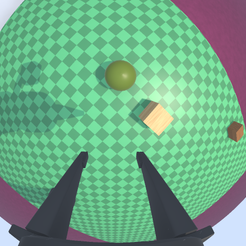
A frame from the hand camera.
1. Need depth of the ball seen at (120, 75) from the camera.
18.6 centimetres
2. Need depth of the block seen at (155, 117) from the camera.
22.4 centimetres
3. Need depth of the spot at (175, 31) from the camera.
21.8 centimetres
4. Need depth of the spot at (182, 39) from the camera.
22.4 centimetres
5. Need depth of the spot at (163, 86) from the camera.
25.2 centimetres
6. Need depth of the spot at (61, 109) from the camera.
24.8 centimetres
